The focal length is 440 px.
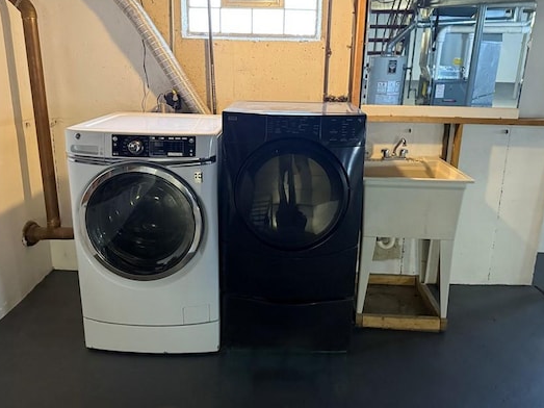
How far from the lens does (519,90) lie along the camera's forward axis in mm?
2538

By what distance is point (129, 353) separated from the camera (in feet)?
7.14

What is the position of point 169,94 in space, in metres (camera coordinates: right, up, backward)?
(-0.62, 0.66, -2.62)

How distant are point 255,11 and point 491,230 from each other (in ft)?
6.61

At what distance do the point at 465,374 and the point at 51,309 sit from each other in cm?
220

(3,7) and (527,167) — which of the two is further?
(527,167)

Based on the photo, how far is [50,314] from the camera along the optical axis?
2.46 meters

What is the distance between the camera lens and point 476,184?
2775mm

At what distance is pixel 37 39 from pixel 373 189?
6.50 feet

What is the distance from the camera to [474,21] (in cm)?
241

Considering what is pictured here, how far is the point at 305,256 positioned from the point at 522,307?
1.51 meters

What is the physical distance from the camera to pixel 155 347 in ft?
7.03

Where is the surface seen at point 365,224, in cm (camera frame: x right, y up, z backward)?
(48, -10, -228)

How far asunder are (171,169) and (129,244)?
0.43m

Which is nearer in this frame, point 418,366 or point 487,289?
point 418,366

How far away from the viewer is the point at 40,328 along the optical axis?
2341 mm

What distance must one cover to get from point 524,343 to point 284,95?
1892 mm

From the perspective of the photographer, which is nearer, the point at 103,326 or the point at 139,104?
the point at 103,326

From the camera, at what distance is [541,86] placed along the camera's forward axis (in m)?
2.60

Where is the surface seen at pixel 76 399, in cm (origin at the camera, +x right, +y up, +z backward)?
(-82, -82, -188)

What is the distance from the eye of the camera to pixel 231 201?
6.50 ft
